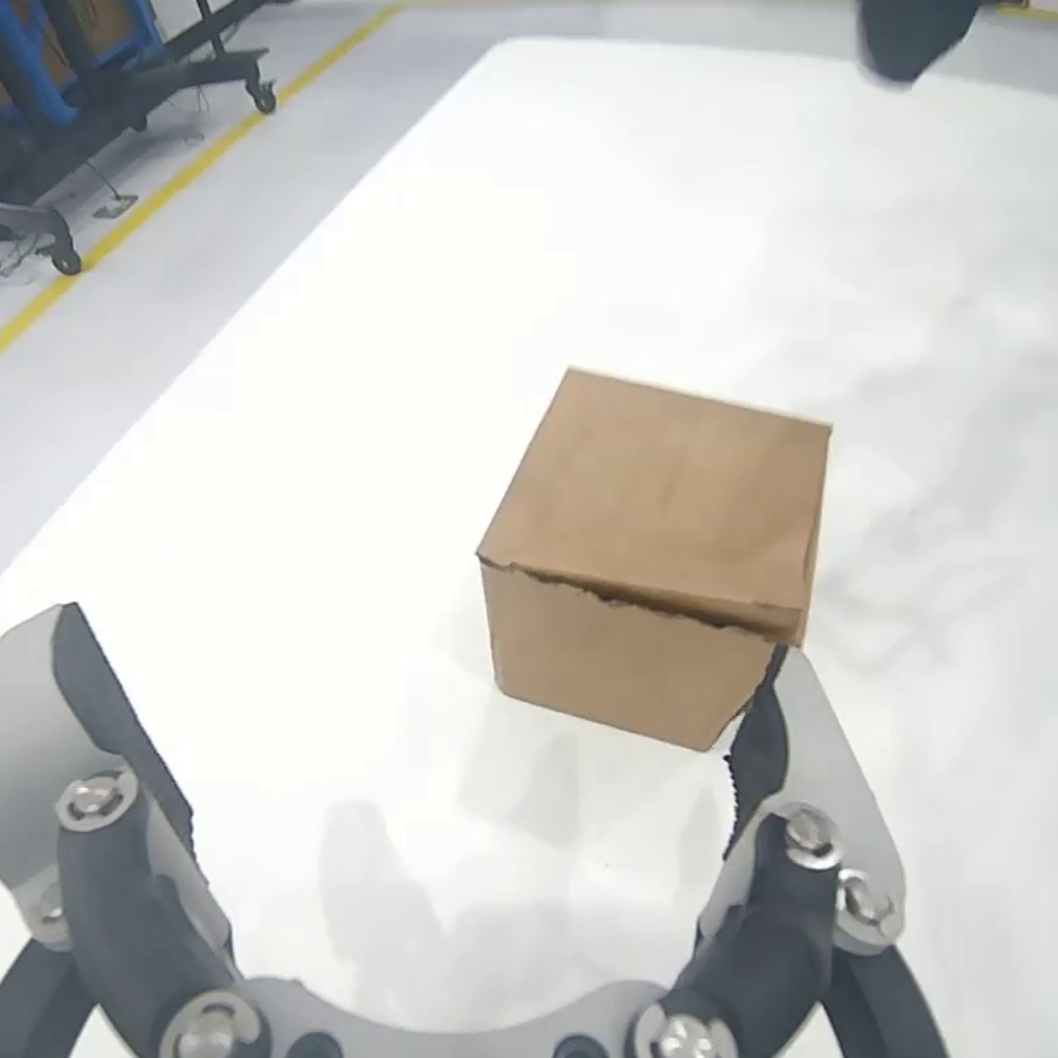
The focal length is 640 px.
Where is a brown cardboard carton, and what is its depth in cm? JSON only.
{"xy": [652, 540], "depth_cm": 16.0}
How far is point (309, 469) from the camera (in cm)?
29.9
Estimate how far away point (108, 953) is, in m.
0.07
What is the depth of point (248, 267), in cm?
161.9
